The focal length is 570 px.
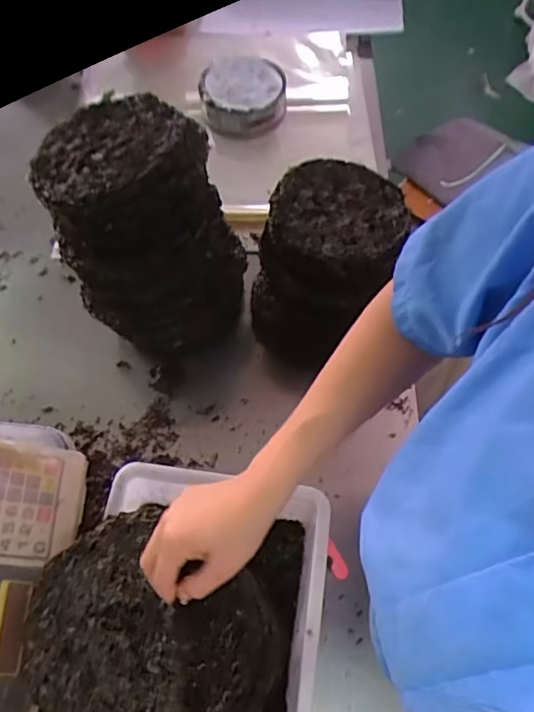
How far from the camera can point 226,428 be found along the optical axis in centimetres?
88.7

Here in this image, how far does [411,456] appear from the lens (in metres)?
0.38

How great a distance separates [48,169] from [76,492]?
15.25 inches

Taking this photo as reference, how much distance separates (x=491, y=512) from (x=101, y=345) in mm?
794

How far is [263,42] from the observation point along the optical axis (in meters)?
1.25

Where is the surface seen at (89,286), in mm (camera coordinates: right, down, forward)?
(-236, -92, 755)

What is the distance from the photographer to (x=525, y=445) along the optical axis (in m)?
0.26

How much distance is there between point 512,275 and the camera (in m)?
0.34

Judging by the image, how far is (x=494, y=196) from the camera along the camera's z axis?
1.219 ft

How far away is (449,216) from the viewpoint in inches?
16.35

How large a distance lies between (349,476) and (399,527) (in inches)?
20.79

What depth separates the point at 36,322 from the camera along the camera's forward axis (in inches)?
38.79

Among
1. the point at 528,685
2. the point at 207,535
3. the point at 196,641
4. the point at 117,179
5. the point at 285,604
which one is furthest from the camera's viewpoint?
the point at 285,604

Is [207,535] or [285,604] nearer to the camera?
[207,535]

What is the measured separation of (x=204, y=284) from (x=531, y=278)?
55.4 cm

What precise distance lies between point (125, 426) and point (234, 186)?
2.360 feet

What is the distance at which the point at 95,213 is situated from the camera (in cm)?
66.9

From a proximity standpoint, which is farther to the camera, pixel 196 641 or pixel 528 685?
pixel 196 641

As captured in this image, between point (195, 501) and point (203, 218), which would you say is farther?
point (203, 218)

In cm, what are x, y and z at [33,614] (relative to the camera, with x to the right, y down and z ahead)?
(-21.7, 24.0, 52.8)

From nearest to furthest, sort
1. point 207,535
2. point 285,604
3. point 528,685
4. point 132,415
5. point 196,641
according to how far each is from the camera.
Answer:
point 528,685 → point 207,535 → point 196,641 → point 285,604 → point 132,415

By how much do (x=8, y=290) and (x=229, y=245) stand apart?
43.8cm

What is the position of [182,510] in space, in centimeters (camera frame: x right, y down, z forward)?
(-7.1, 13.1, 48.1)
